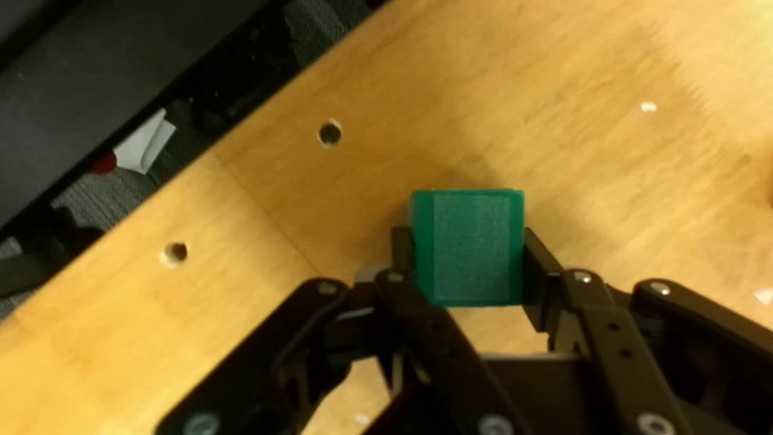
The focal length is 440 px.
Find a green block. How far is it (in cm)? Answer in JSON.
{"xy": [465, 221], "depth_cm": 15.0}
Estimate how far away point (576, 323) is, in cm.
10.1
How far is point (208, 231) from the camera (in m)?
0.184
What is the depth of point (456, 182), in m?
0.183
